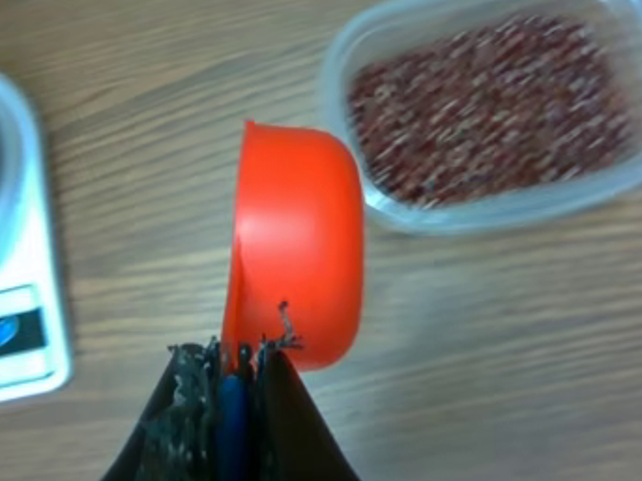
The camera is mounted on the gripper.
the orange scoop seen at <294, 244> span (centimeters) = 4.3
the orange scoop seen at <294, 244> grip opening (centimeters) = 2.7
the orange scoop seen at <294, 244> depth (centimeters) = 12.2
